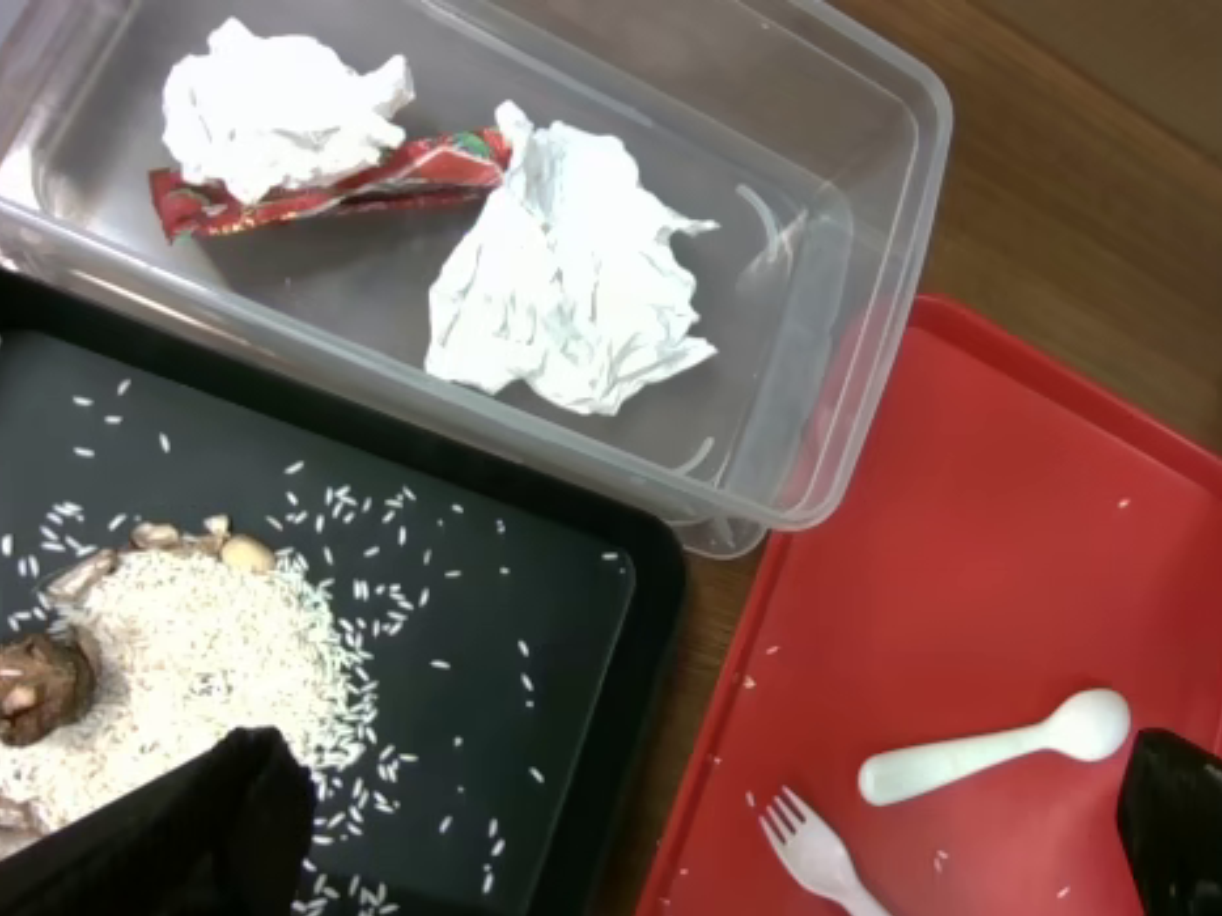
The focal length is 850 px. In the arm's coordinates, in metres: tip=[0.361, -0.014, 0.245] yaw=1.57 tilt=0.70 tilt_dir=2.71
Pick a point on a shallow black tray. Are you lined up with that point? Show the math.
Shallow black tray: at (563, 666)
Going straight down, the gripper lands at: (495, 659)
Gap right in the image ≈ 0.027 m
Gap up in the image ≈ -0.003 m
Image right, in the arm's axes = (cos(yaw), sin(yaw)) = (cos(1.57), sin(1.57)) = (0.001, 1.000)
Image up, in the arm's axes = (-sin(yaw), cos(yaw)) = (-1.000, 0.001)
Move = gap right * image right + gap up * image up = 0.027 * (0.001, 1.000) + (-0.003) * (-1.000, 0.001) = (0.003, 0.027) m
New position = tip + move = (0.361, -0.014) + (0.003, 0.027) = (0.364, 0.013) m
Length of the move = sqrt(0.003^2 + 0.027^2) = 0.027 m
Lined up (within 0.02 m)? 0.027 >= 0.02, so no
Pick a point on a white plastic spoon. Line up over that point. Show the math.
White plastic spoon: at (990, 755)
Going straight down, the gripper lands at: (495, 659)
Gap right in the image ≈ 0.224 m
Gap up in the image ≈ -0.045 m
Image right, in the arm's axes = (cos(yaw), sin(yaw)) = (cos(1.57), sin(1.57)) = (0.001, 1.000)
Image up, in the arm's axes = (-sin(yaw), cos(yaw)) = (-1.000, 0.001)
Move = gap right * image right + gap up * image up = 0.224 * (0.001, 1.000) + (-0.045) * (-1.000, 0.001) = (0.045, 0.224) m
New position = tip + move = (0.361, -0.014) + (0.045, 0.224) = (0.406, 0.210) m
Length of the move = sqrt(0.045^2 + 0.224^2) = 0.228 m
Already lined up (within 0.02 m)? 0.228 >= 0.02, so no
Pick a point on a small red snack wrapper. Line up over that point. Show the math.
Small red snack wrapper: at (338, 179)
Going straight down, the gripper lands at: (495, 659)
Gap right in the image ≈ -0.068 m
Gap up in the image ≈ 0.173 m
Image right, in the arm's axes = (cos(yaw), sin(yaw)) = (cos(1.57), sin(1.57)) = (0.001, 1.000)
Image up, in the arm's axes = (-sin(yaw), cos(yaw)) = (-1.000, 0.001)
Move = gap right * image right + gap up * image up = -0.068 * (0.001, 1.000) + 0.173 * (-1.000, 0.001) = (-0.173, -0.068) m
New position = tip + move = (0.361, -0.014) + (-0.173, -0.068) = (0.188, -0.082) m
Length of the move = sqrt((-0.173)^2 + (-0.068)^2) = 0.186 m
Already lined up (within 0.02 m)? 0.186 >= 0.02, so no
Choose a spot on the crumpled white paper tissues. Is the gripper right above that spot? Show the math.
Crumpled white paper tissues: at (563, 276)
Going straight down, the gripper lands at: (495, 659)
Gap right in the image ≈ 0.018 m
Gap up in the image ≈ 0.153 m
Image right, in the arm's axes = (cos(yaw), sin(yaw)) = (cos(1.57), sin(1.57)) = (0.001, 1.000)
Image up, in the arm's axes = (-sin(yaw), cos(yaw)) = (-1.000, 0.001)
Move = gap right * image right + gap up * image up = 0.018 * (0.001, 1.000) + 0.153 * (-1.000, 0.001) = (-0.153, 0.018) m
New position = tip + move = (0.361, -0.014) + (-0.153, 0.018) = (0.208, 0.004) m
Length of the move = sqrt((-0.153)^2 + 0.018^2) = 0.154 m
Lined up (within 0.02 m)? 0.154 >= 0.02, so no
